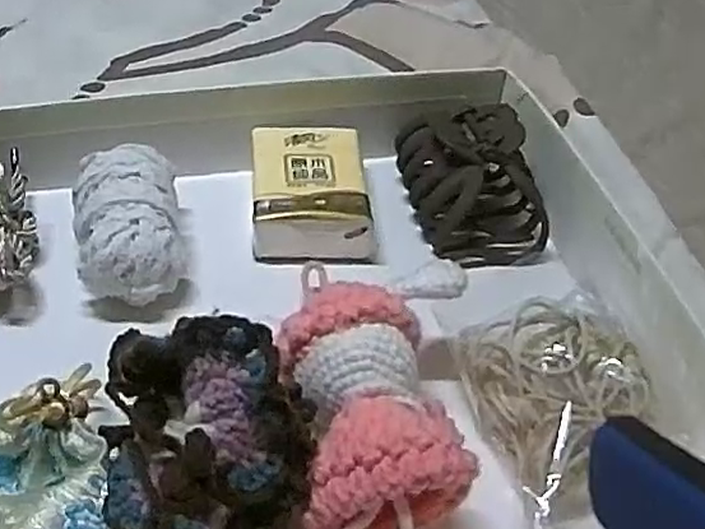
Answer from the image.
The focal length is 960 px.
> Which direction, as seen by the camera, would carry the pale yarn ball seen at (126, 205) away from the pink crocheted doll rather than toward it: right or left?
Left.
> If things can only be pushed leftward in the camera's view, which of the pale yarn ball or the pink crocheted doll should be pushed to widen the gap between them?
The pale yarn ball.
> A curtain is lowered over the photo from its top edge. Which of the pale yarn ball or the pink crocheted doll gets covered first?
The pale yarn ball.
